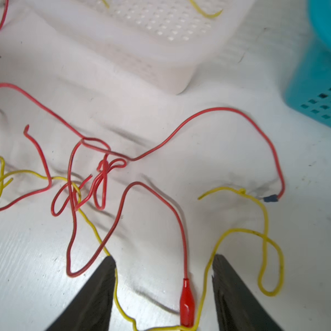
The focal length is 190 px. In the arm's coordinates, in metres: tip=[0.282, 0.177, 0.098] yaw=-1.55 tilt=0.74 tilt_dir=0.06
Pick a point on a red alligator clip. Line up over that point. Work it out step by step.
Red alligator clip: pixel (187, 301)
Spot straight below the gripper: (165, 241)
Gap right in the picture ~ 0.019 m
Gap up in the picture ~ -0.044 m
Picture right, in the arm's axes = (cos(yaw), sin(yaw)) = (cos(-1.55), sin(-1.55)) = (0.021, -1.000)
Picture up, in the arm's axes = (-sin(yaw), cos(yaw)) = (1.000, 0.021)
Move = gap right * picture right + gap up * picture up = 0.019 * (0.021, -1.000) + (-0.044) * (1.000, 0.021) = (-0.044, -0.020) m
Target = tip + move = (0.282, 0.177) + (-0.044, -0.020) = (0.238, 0.157) m
Distance to move = sqrt((-0.044)**2 + (-0.020)**2) = 0.048 m
Lined up already (within 0.02 m)? 0.048 >= 0.02, so no
